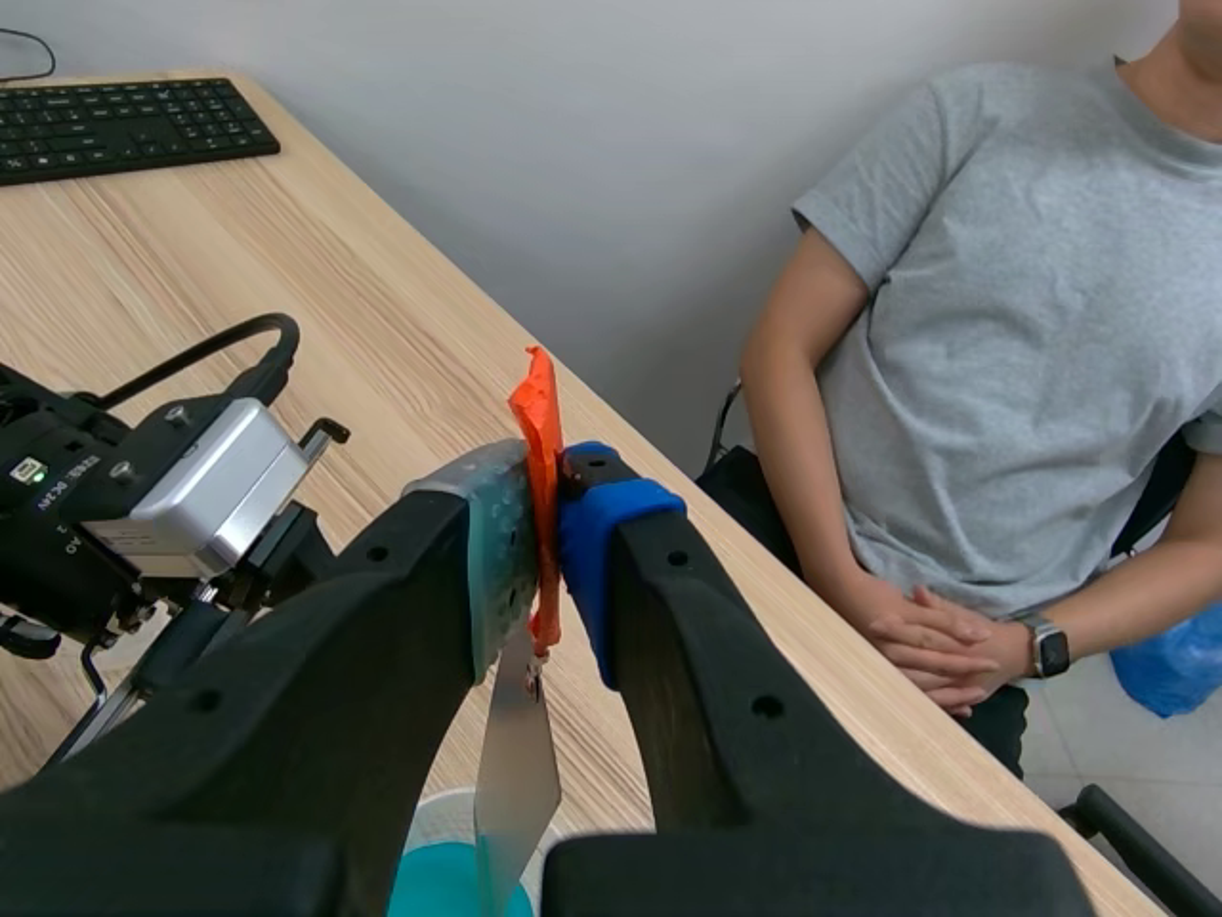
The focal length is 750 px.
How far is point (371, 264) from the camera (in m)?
0.643
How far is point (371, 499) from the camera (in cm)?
48.9
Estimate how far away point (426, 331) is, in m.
0.608
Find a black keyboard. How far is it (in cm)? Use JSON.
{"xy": [62, 132], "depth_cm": 61.3}
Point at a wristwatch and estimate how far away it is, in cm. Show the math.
Position in the image: (1051, 644)
Edges: (1042, 615), (1055, 675)
Span in the image = sqrt((1055 - 1042)**2 + (675 - 615)**2) = 61 px
Actual span ~ 5.8 cm
Depth = focal length * actual span / span in the image = 750 * 5.8 / 61 = 71.3 cm
